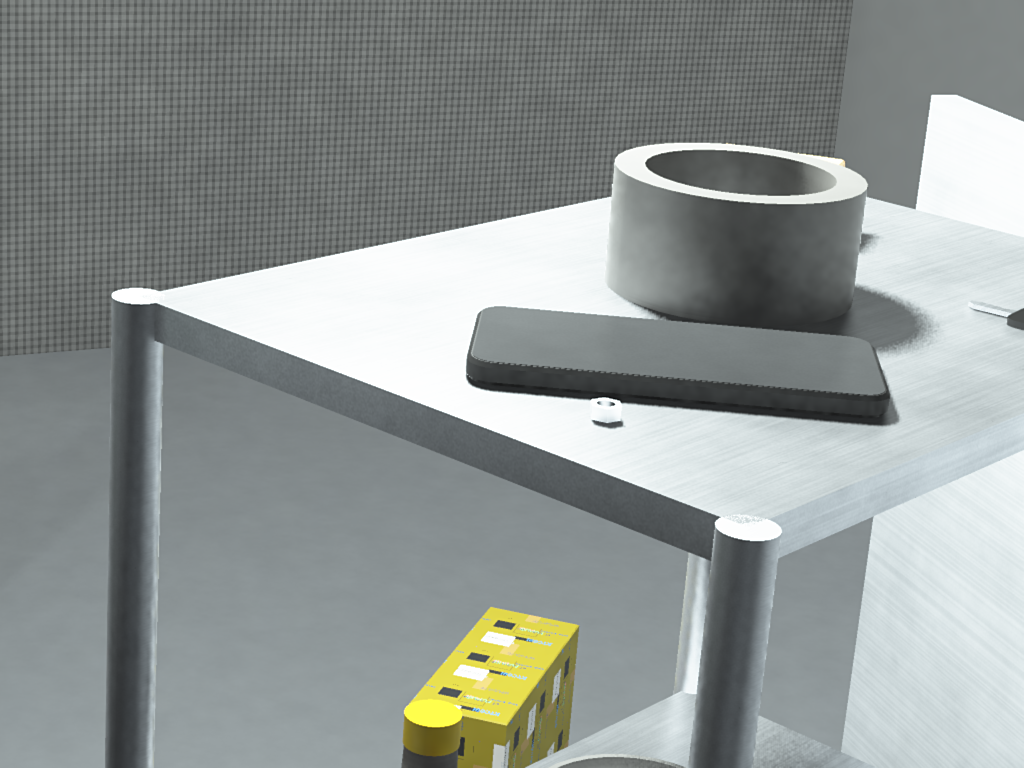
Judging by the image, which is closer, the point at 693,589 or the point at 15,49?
the point at 693,589

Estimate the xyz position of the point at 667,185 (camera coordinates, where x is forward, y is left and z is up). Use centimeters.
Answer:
(82.3, -5.9, 7.6)

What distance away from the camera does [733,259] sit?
0.815m

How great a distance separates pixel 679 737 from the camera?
3.666 ft

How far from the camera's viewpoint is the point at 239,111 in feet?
15.347

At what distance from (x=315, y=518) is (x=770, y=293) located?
10.242ft

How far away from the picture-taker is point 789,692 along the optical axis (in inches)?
132.93

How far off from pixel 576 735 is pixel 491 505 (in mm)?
887

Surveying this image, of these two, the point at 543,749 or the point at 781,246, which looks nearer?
the point at 781,246

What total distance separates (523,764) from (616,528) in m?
2.572

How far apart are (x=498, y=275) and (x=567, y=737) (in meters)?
0.701

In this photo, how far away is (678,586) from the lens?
373.0cm

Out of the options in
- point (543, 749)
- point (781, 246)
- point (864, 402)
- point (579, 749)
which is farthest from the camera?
point (543, 749)

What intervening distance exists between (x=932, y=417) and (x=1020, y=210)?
72.1 cm

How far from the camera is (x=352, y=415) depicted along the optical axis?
73.6 centimetres

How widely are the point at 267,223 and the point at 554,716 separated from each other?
3.438 metres

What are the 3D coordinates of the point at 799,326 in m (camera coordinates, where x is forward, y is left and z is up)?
(0.827, -0.110, 0.022)

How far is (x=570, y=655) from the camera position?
146.7 centimetres

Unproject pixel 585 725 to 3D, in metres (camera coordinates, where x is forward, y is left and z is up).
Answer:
(3.222, -0.109, -0.509)

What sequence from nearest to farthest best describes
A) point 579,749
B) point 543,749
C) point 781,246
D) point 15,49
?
point 781,246 < point 579,749 < point 543,749 < point 15,49

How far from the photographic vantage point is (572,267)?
88.2 cm

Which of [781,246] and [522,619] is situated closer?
[781,246]

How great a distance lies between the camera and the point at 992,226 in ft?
4.766
